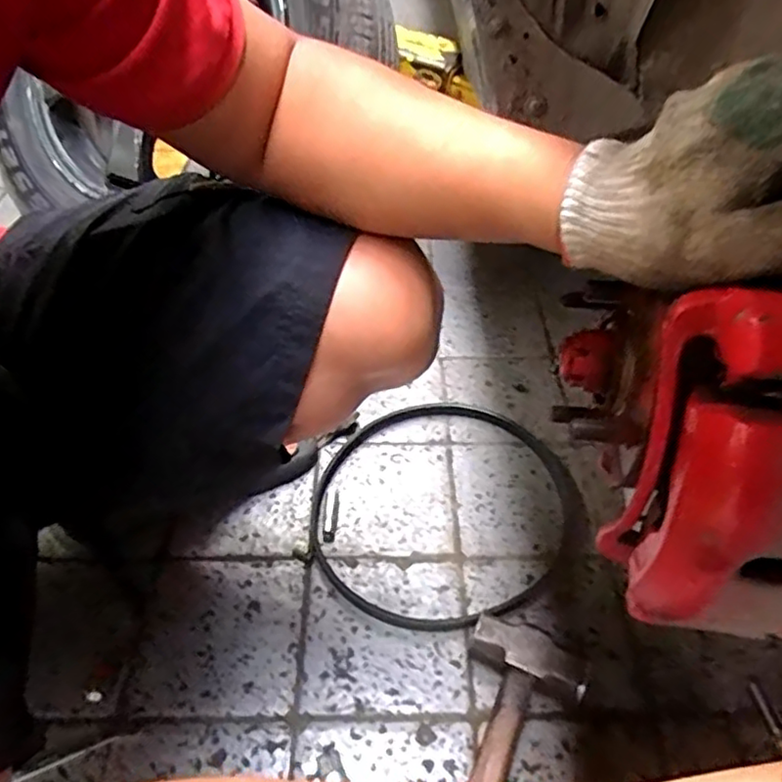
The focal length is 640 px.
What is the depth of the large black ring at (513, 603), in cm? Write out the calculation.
Opposite edges: (308, 521), (585, 521)
Actual size ≈ 30.0 cm
Size in pixels = 585 - 308 = 277 px
Distance from the camera = focal length · actual size / size in pixels = 640 · 30.0 / 277 = 69.3 cm
